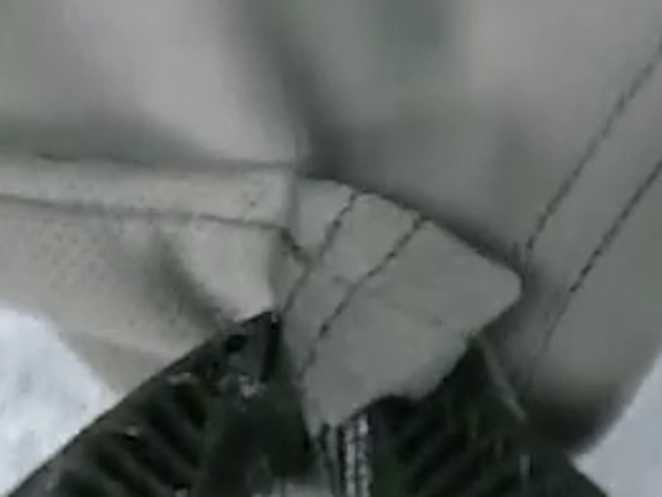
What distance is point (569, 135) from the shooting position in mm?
148

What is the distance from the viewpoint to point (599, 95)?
0.475 ft

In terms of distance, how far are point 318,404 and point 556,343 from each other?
4.4 cm

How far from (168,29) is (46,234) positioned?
35mm

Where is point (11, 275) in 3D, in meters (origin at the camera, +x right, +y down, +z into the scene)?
(-0.045, 0.004, 0.164)

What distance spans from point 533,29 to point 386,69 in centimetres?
1.9

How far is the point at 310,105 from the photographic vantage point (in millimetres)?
150

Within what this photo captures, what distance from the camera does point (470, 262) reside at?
14.7cm

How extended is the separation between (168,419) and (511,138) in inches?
2.37

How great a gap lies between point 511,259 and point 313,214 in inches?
1.10

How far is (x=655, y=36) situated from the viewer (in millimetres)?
140

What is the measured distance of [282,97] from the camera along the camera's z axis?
149mm

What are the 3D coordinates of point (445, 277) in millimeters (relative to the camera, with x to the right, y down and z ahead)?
(14, 4, 145)

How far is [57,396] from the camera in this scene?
0.659ft

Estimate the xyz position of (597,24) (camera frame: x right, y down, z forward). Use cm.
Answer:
(3.3, -2.8, 14.0)

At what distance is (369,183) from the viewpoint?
154 millimetres

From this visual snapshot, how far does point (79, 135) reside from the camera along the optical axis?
0.16 metres
